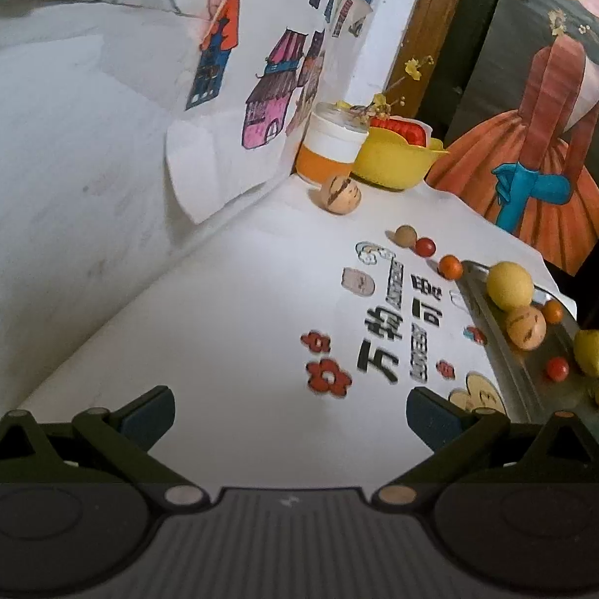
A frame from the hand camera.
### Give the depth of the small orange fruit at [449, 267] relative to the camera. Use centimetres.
37.9 centimetres

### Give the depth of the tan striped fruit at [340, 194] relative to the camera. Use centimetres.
40.3 centimetres

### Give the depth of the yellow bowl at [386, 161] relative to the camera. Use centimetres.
51.2 centimetres

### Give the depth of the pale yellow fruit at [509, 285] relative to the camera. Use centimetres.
34.9 centimetres

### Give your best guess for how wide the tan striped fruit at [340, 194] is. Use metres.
0.048 metres

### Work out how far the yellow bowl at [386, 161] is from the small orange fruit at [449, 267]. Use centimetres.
22.2 centimetres

